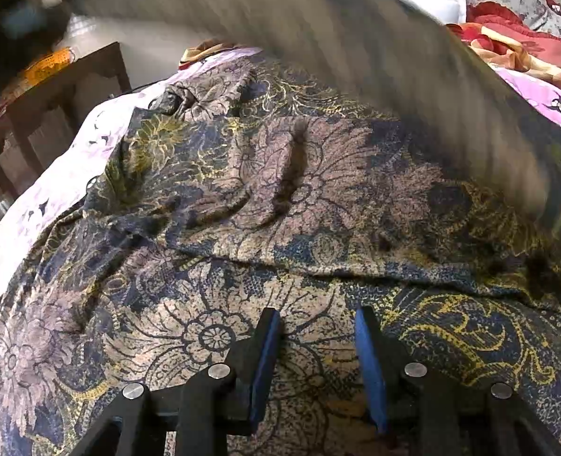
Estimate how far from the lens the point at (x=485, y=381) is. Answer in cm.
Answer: 7.6 cm.
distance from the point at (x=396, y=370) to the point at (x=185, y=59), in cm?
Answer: Just about 49.3 cm.
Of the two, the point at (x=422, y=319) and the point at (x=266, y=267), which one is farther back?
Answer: That would be the point at (x=266, y=267).
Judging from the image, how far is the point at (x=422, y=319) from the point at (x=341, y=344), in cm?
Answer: Around 3.4 cm, point to point.
